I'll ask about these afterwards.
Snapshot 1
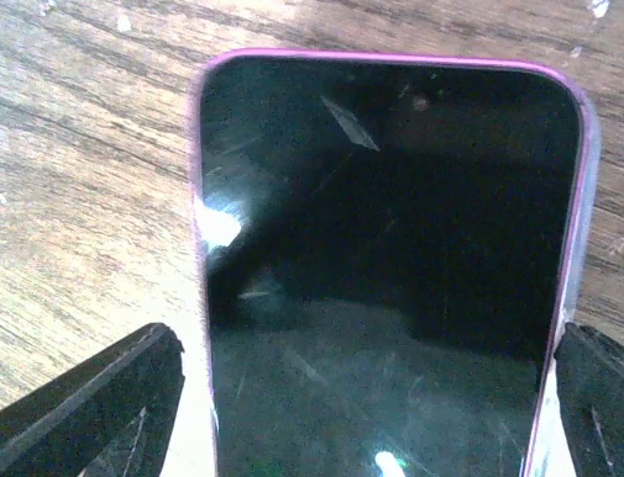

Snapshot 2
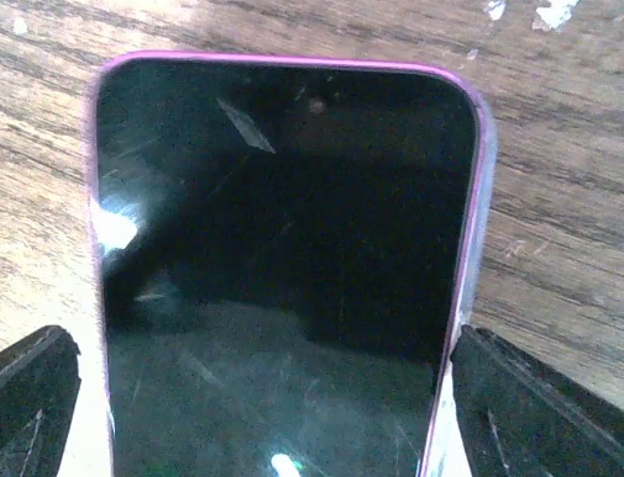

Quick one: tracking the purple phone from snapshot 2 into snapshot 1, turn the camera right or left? Right.
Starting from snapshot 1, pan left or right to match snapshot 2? Right.
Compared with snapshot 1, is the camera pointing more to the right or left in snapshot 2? Right.
